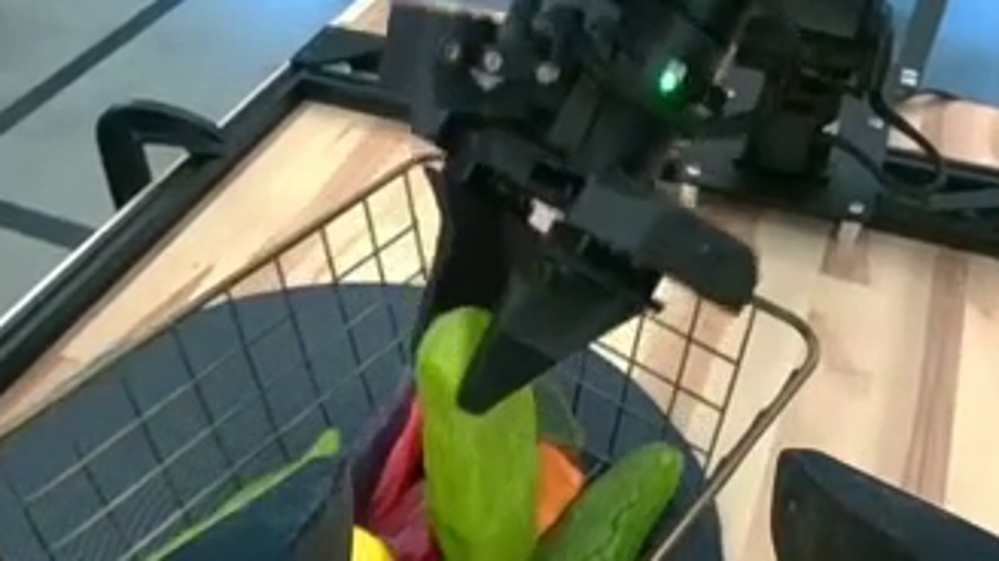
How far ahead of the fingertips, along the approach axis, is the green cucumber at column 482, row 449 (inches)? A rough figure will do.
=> 10 in
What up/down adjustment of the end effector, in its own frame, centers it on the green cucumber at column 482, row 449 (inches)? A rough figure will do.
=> 5 in down
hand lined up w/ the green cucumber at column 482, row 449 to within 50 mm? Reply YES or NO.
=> NO
